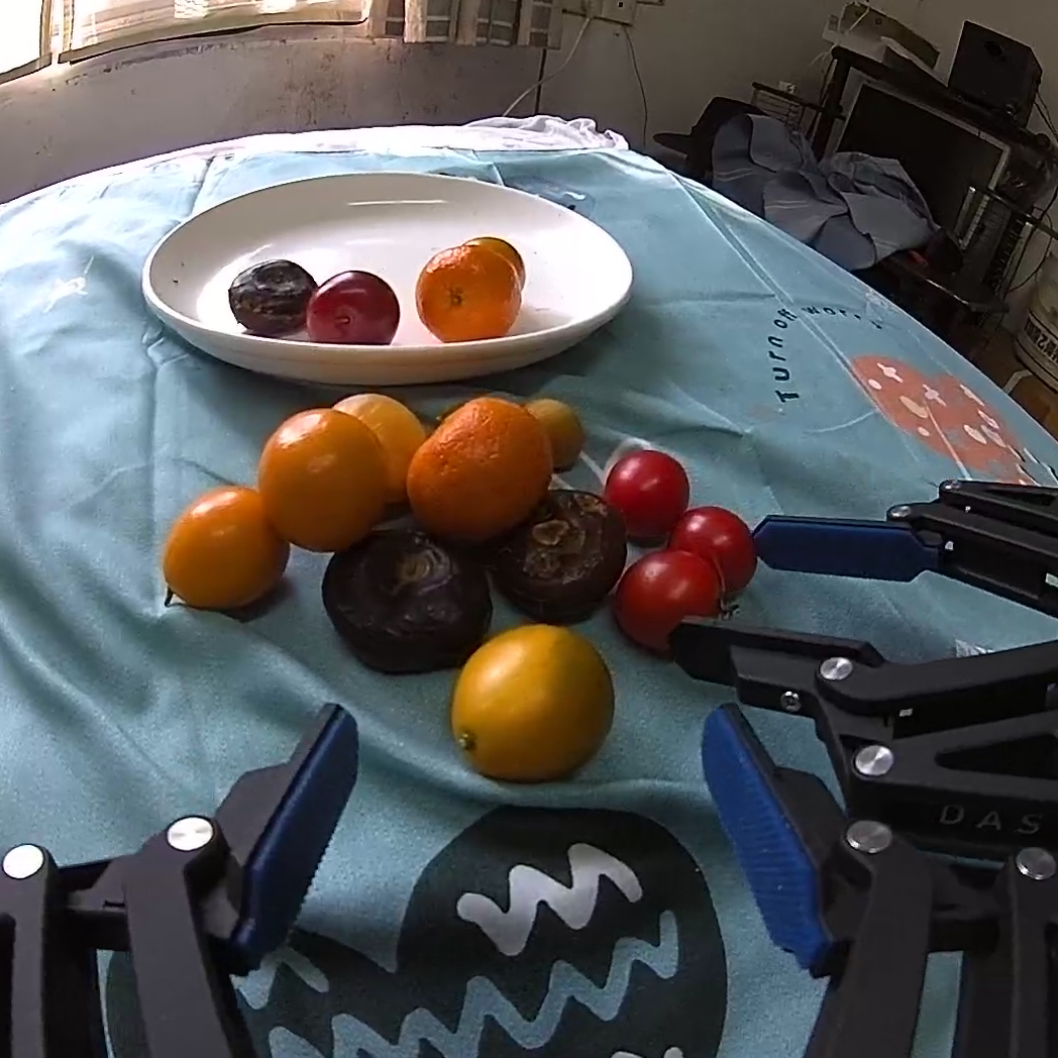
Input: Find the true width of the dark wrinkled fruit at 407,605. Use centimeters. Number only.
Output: 4
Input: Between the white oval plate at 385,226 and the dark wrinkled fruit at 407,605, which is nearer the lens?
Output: dark wrinkled fruit
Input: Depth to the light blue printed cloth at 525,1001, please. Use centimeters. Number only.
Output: 11
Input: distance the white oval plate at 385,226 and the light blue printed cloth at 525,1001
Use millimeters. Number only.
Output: 400
